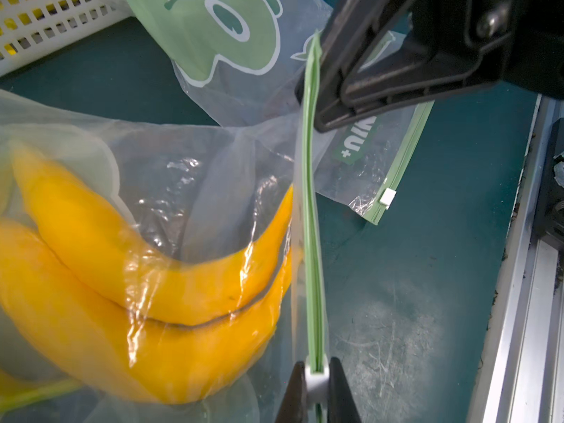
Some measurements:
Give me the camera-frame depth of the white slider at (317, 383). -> Roughly 8.0 centimeters.
